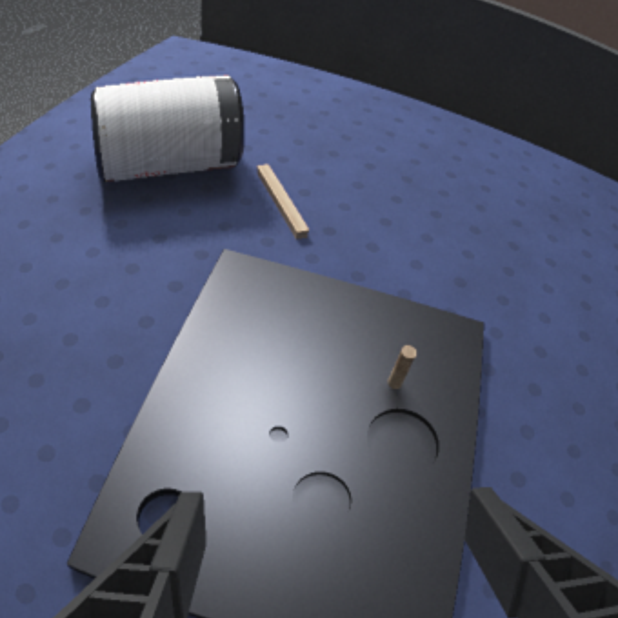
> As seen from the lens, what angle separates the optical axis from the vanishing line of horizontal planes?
48°.
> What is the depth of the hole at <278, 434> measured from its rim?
4 mm.
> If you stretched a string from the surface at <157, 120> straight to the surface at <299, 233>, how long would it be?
129 mm.
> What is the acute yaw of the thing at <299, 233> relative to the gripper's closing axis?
68°.
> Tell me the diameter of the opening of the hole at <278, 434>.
10 mm.
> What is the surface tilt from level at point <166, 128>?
61°.
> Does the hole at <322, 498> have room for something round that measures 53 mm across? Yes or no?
No.
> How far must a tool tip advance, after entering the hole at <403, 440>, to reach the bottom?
4 mm.
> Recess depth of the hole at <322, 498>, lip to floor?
4 mm.
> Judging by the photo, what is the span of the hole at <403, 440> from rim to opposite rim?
40 mm.
